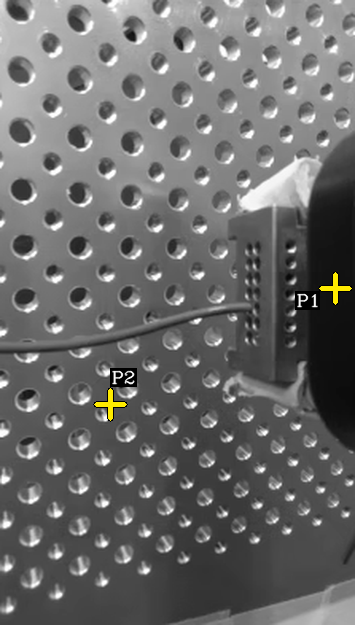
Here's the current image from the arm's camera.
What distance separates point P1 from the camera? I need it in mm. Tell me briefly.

It's roughly 80 millimeters from the lens.

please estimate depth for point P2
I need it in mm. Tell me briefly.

It's about 205 millimeters away.

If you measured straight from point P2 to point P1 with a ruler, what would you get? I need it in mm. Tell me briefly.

It's about 143 millimeters.

